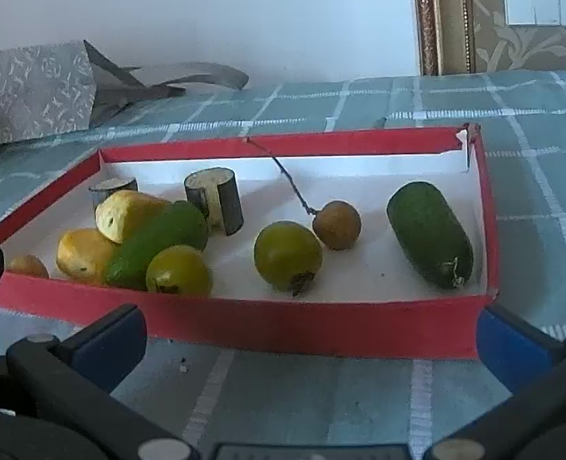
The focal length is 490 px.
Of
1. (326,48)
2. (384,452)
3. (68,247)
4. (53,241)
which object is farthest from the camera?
(326,48)

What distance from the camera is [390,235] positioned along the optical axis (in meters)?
0.290

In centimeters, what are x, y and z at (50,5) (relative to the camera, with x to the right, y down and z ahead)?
(-46.7, -43.0, 83.9)

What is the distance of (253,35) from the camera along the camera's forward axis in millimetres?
800

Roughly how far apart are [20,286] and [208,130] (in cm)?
31.7

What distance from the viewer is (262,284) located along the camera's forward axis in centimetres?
27.0

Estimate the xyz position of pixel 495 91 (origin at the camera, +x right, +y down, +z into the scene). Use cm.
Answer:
(23.9, -15.3, 51.2)

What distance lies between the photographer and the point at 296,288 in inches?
9.96

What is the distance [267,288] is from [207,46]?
671 mm

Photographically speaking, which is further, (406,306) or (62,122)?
(62,122)

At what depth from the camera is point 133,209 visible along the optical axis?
29.0cm

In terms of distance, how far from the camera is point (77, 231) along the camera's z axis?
291 millimetres

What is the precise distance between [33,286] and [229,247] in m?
0.121

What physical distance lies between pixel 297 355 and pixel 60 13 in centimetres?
89.8

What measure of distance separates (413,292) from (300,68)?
0.647m

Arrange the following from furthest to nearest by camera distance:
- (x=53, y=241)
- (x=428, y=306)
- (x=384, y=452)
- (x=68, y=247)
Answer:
1. (x=53, y=241)
2. (x=68, y=247)
3. (x=428, y=306)
4. (x=384, y=452)

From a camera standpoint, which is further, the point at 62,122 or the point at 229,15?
the point at 229,15

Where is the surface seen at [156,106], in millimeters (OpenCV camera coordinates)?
(-179, -170, 672)

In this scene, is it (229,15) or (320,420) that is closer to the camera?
(320,420)

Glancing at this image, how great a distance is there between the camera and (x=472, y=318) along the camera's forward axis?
18.4cm

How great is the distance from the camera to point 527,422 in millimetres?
62

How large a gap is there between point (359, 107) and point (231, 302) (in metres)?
0.374

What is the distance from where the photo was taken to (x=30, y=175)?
0.499 metres
